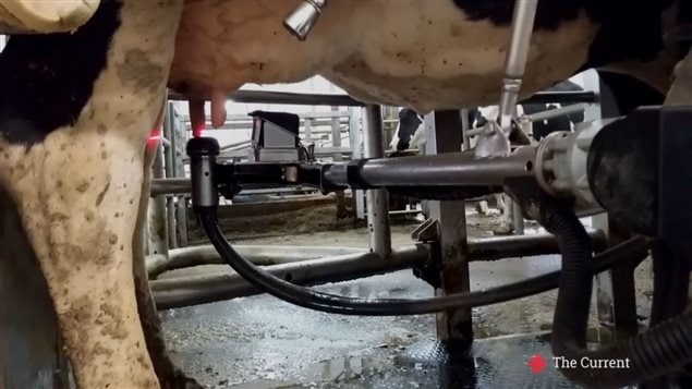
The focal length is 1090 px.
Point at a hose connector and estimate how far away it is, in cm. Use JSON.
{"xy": [569, 165], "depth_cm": 185.8}
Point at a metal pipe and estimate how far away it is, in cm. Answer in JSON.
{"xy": [357, 104], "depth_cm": 334.0}
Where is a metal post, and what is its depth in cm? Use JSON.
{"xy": [622, 272], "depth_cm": 317.8}
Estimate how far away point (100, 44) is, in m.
2.106
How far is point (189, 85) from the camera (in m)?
2.453
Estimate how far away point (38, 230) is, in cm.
208.9
